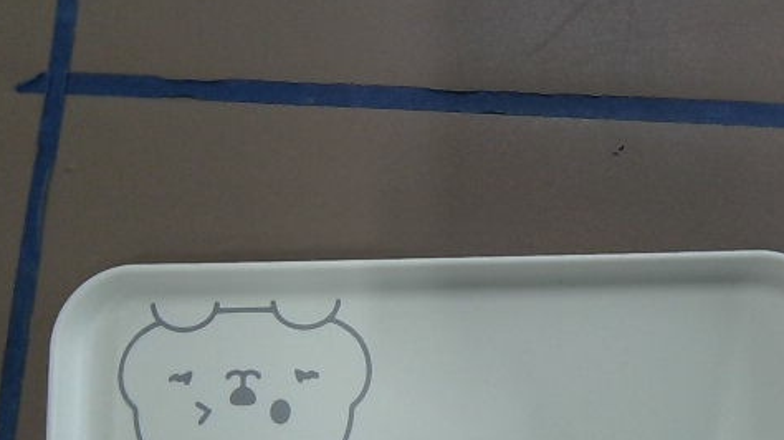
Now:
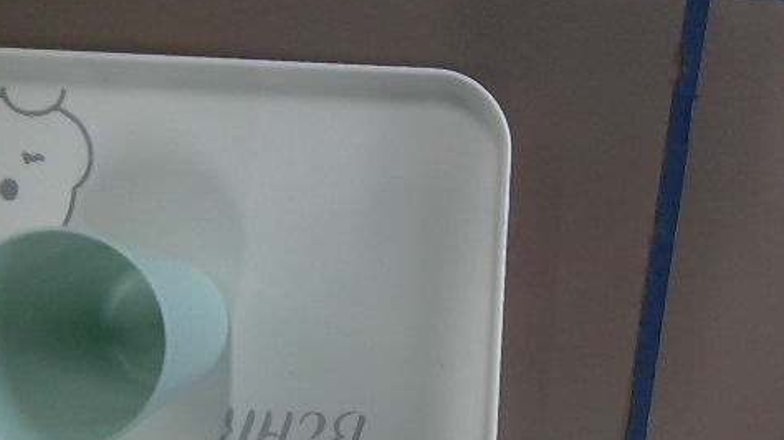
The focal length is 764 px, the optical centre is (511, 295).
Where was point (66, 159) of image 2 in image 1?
[343, 374]
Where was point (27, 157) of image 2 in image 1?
[300, 375]
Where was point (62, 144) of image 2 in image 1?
[338, 358]
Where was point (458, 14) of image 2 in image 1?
[763, 187]
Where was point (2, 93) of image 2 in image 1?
[272, 307]
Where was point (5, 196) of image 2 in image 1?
[277, 419]
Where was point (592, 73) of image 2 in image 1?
out of view
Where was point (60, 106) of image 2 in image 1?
[335, 318]
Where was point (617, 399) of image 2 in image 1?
out of view
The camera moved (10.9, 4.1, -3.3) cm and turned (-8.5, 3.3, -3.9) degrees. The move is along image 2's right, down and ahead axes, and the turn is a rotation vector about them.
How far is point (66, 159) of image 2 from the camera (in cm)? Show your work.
Same point in image 1: (343, 374)
Lens distortion: small
Without the rotation = (343, 374) rotated by (8.5, -3.3, 3.9) degrees = (296, 247)
Shift in x = 296 - 66 = 230 px
Pixels from centre = 296 - 511 = -215 px
Depth = (focal length * move right - pixels from centre * move ahead) / shift = (764 * 10.9 - (-215) * (-3.3)) / 230 = (8327.6 - 709.5) / 230 = 7618.1 / 230 = 33.1 cm
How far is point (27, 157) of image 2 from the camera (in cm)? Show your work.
Same point in image 1: (300, 375)
Lens distortion: small
Without the rotation = (300, 375) rotated by (8.5, -3.3, 3.9) degrees = (251, 246)
Shift in x = 251 - 27 = 224 px
Pixels from centre = 251 - 511 = -260 px
Depth = (focal length * move right - pixels from centre * move ahead) / shift = (764 * 10.9 - (-260) * (-3.3)) / 224 = (8327.6 - 858) / 224 = 7469.6 / 224 = 33.3 cm
